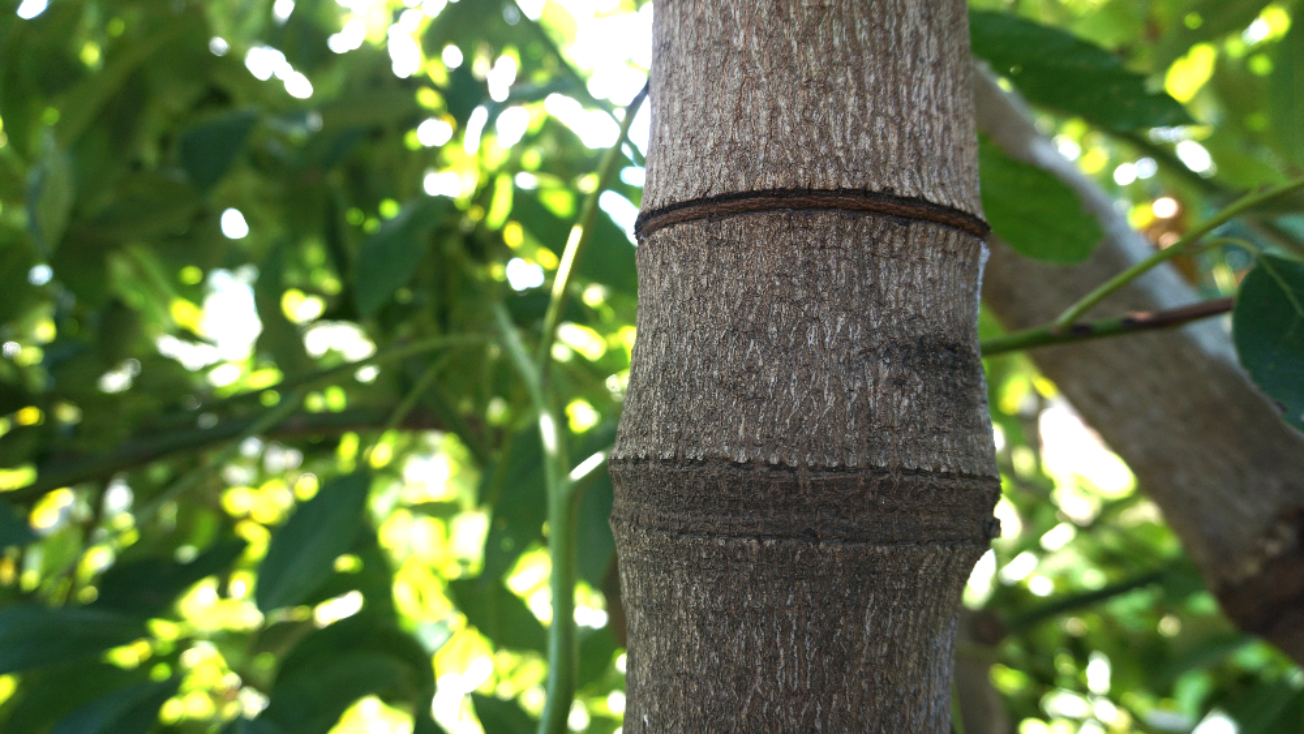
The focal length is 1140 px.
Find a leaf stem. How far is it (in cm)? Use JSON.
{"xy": [582, 239], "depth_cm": 28.0}
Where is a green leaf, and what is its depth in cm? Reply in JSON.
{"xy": [1071, 73], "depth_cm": 31.1}
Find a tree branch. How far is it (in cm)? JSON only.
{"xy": [1105, 327], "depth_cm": 26.2}
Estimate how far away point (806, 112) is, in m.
0.200
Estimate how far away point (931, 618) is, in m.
0.194
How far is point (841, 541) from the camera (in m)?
0.184
